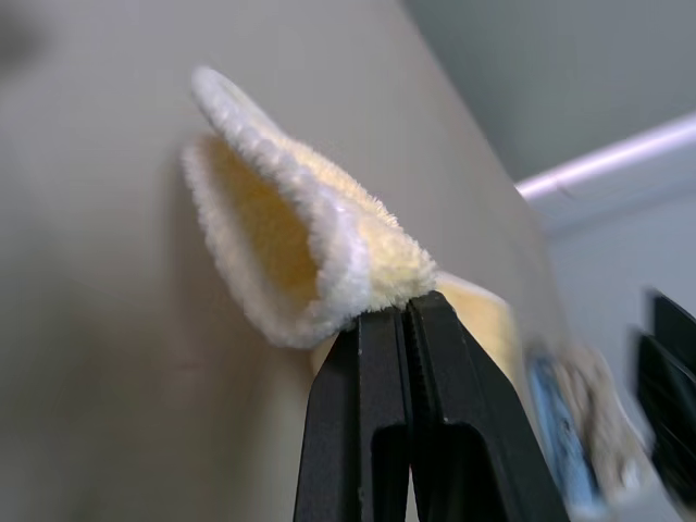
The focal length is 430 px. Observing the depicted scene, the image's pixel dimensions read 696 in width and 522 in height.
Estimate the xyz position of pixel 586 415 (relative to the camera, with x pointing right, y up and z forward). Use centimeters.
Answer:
(22.7, -14.7, 40.4)

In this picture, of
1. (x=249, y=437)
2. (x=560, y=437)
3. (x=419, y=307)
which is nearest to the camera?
(x=419, y=307)

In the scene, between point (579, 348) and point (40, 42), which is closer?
point (40, 42)

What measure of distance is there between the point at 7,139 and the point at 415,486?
0.469 feet

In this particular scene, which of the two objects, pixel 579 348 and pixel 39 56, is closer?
pixel 39 56

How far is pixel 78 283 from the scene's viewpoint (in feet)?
0.414

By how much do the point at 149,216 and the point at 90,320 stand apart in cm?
4.1

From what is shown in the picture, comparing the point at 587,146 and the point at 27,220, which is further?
the point at 587,146

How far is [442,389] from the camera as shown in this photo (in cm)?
6.3

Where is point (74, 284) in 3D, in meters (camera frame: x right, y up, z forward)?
(-0.081, -0.007, 0.125)

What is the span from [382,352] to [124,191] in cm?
11.8

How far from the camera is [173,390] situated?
0.451 ft

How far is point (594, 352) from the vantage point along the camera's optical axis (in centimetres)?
44.6

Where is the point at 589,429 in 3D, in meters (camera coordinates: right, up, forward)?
(0.228, -0.158, 0.400)

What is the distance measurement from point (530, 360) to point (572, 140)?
2.024 feet

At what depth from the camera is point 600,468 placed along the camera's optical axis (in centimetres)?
38.9

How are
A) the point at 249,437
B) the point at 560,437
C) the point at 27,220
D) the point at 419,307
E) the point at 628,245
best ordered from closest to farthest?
the point at 419,307
the point at 27,220
the point at 249,437
the point at 560,437
the point at 628,245

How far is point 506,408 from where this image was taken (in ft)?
0.207

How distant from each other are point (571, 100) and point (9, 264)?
0.951m

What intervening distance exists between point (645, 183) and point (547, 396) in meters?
0.683

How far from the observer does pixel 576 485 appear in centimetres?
39.1

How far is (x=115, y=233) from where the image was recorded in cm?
13.9

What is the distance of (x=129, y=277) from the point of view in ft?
0.454
